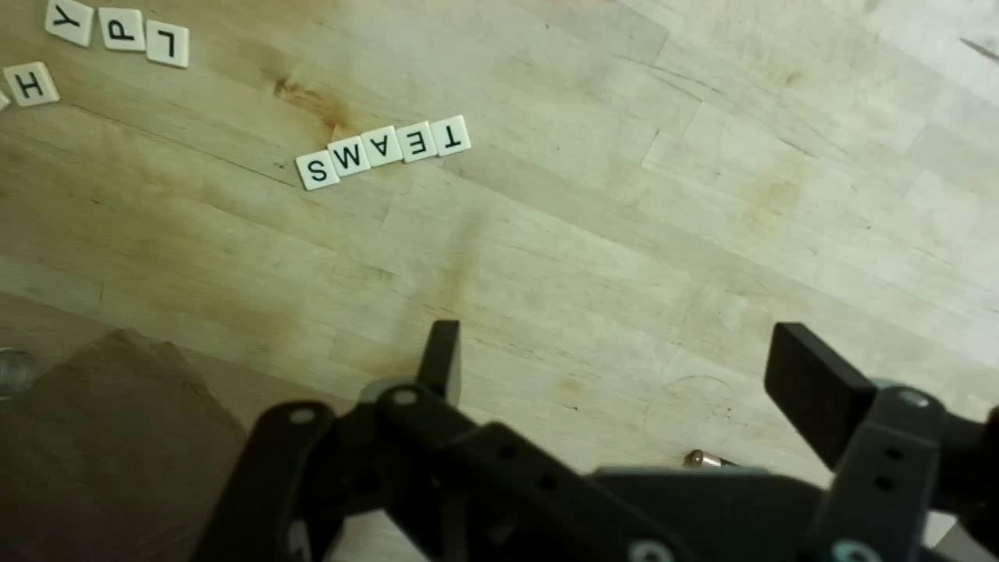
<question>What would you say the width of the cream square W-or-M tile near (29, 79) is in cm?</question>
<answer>2.0 cm</answer>
